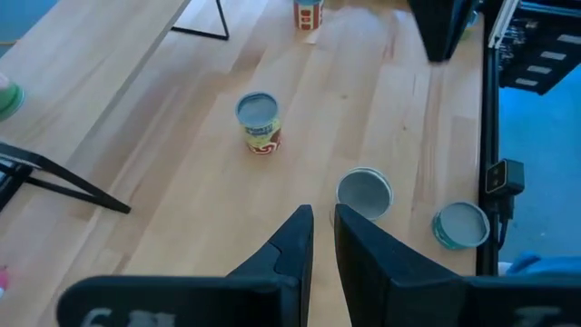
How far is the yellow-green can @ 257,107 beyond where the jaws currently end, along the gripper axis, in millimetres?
Along where the gripper points, the separation between its tips and the yellow-green can @ 257,107 is 349 mm.
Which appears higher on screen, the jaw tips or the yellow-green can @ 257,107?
The yellow-green can @ 257,107 is higher in the picture.
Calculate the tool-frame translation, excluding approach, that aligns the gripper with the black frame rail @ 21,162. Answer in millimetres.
In the gripper's frame, pointing the fingers straight at the black frame rail @ 21,162 calls for a shift of 297 mm left and 45 mm down.
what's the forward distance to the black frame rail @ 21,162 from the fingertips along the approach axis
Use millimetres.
Depth-wise, along the approach, the black frame rail @ 21,162 lies in front of the fingers by 192 mm.
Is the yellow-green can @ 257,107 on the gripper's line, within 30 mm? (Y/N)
N
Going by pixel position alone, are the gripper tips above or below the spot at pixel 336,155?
In the image, the gripper tips are below the spot at pixel 336,155.
